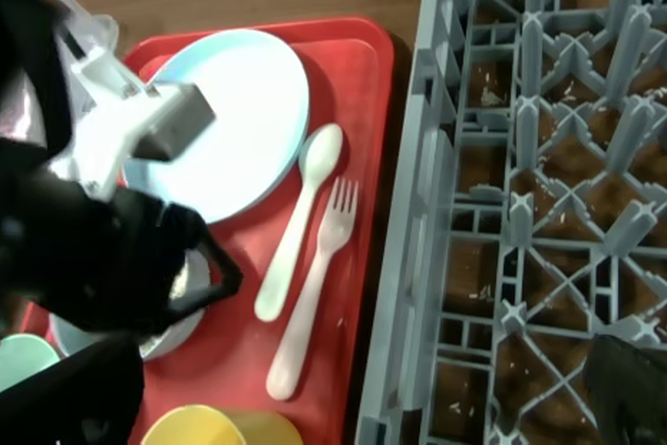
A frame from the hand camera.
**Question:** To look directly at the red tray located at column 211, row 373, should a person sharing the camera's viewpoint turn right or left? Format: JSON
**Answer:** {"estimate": "left"}

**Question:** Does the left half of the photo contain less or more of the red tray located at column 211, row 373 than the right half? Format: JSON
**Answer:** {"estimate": "more"}

